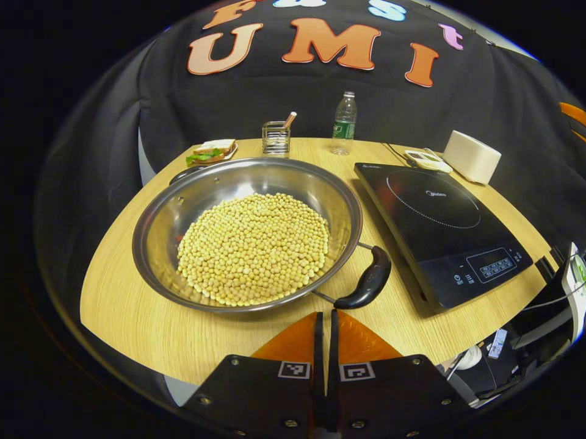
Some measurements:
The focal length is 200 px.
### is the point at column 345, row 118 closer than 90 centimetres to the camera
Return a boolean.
true

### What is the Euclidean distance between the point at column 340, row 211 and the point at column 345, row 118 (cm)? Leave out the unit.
41.0

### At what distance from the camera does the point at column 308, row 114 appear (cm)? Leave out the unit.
72.1

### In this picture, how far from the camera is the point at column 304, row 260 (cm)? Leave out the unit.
23.8

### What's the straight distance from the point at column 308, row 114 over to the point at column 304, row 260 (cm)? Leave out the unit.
74.5

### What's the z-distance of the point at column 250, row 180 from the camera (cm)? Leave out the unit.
33.0

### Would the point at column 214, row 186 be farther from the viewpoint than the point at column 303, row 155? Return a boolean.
false

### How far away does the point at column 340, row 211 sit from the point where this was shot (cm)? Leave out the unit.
25.0

